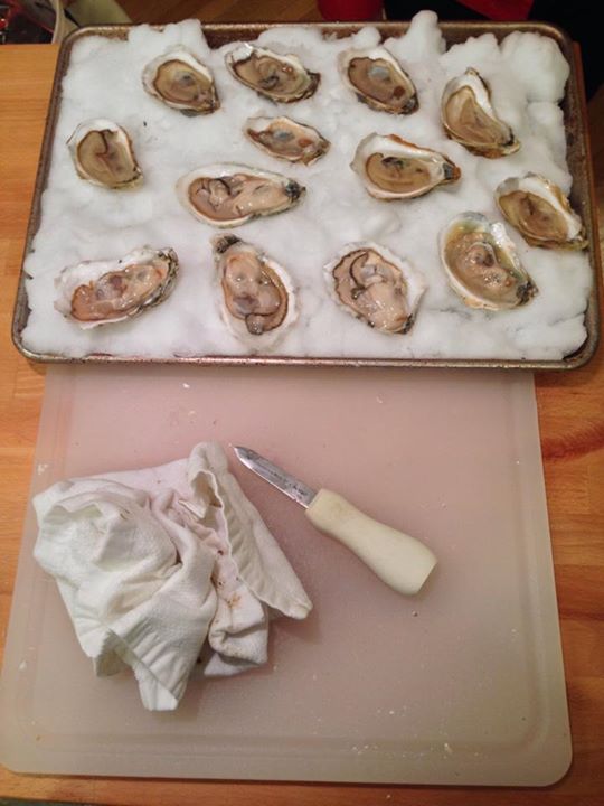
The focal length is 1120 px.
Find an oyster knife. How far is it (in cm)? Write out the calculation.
Pixel: (351, 528)
Edge pixels: (235, 448), (425, 578)
Span in pixels = sqrt((425 - 235)**2 + (578 - 448)**2) = 230 px
Physical span ~ 16.5 cm
Distance from the camera = focal length * physical span / span in pixels = 1120 * 16.5 / 230 = 80.3 cm
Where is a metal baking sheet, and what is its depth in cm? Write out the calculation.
Pixel: (339, 31)
Edge pixels: (30, 215), (590, 179)
Span in pixels = sqrt((590 - 30)**2 + (215 - 179)**2) = 561 px
Physical span ~ 46.0 cm
Distance from the camera = focal length * physical span / span in pixels = 1120 * 46.0 / 561 = 91.8 cm
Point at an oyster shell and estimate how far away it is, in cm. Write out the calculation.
Pixel: (236, 194)
Edge pixels: (177, 194), (303, 194)
Span in pixels = 303 - 177 = 126 px
Physical span ~ 10.3 cm
Distance from the camera = focal length * physical span / span in pixels = 1120 * 10.3 / 126 = 91.6 cm
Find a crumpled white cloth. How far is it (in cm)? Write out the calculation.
Pixel: (166, 572)
Edge pixels: (36, 496), (266, 633)
Span in pixels = sqrt((266 - 36)**2 + (633 - 496)**2) = 268 px
Physical span ~ 18.7 cm
Distance from the camera = focal length * physical span / span in pixels = 1120 * 18.7 / 268 = 78.1 cm
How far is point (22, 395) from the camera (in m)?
0.891
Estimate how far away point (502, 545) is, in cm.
83.8
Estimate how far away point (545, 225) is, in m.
0.896
